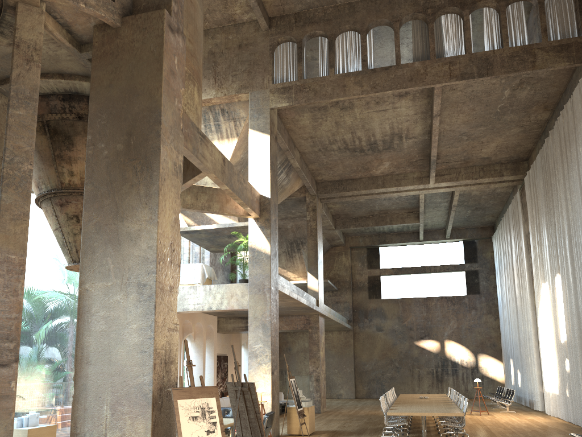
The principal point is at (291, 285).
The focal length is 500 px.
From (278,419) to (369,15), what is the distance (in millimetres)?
10979

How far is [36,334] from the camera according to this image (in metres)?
45.4

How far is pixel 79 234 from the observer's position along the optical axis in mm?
9095

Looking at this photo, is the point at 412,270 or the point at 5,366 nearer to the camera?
the point at 5,366

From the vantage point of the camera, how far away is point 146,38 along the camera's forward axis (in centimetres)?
664

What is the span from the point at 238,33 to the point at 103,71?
8.82m

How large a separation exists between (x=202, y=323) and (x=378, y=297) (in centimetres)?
1310

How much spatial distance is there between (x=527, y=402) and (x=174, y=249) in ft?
61.5

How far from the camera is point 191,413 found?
19.1 feet

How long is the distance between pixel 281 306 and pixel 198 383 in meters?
4.49

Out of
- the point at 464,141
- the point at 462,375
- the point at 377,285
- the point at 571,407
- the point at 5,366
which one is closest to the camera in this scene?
the point at 5,366

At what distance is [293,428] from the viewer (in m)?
13.1

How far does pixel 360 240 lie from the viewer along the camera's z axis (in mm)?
29361

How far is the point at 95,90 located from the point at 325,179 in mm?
14477

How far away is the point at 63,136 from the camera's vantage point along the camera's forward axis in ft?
28.2

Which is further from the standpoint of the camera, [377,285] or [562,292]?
[377,285]

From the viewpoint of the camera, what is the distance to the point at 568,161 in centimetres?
1361

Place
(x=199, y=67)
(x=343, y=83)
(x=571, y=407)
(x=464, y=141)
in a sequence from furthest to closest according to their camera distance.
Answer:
(x=464, y=141) → (x=571, y=407) → (x=343, y=83) → (x=199, y=67)

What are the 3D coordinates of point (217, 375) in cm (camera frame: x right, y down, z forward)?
(-307, 373, 2081)

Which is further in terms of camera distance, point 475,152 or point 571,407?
point 475,152

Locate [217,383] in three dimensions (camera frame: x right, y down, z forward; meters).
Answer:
(-3.06, 4.05, 20.75)

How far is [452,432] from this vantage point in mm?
12161

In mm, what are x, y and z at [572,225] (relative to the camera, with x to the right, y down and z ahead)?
(7608, -1651, 13521)
